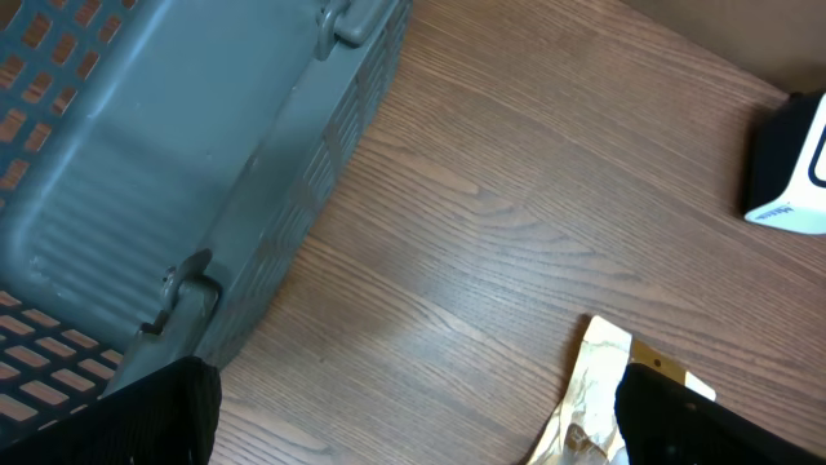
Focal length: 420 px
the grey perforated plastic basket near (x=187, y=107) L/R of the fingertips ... Left.
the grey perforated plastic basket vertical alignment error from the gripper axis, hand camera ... Up 6 mm.
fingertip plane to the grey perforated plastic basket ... 333 mm.
